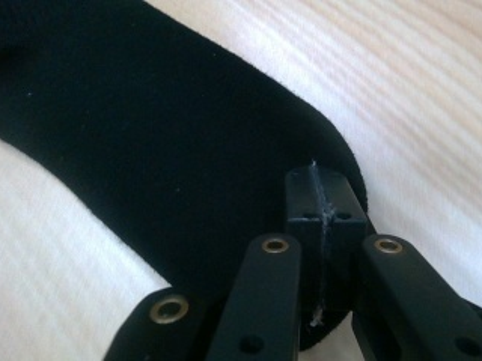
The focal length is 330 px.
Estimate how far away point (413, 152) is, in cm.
12.1
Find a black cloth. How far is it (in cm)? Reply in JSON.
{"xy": [167, 131], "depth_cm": 10.9}
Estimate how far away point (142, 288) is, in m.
0.10
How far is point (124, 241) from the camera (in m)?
0.10
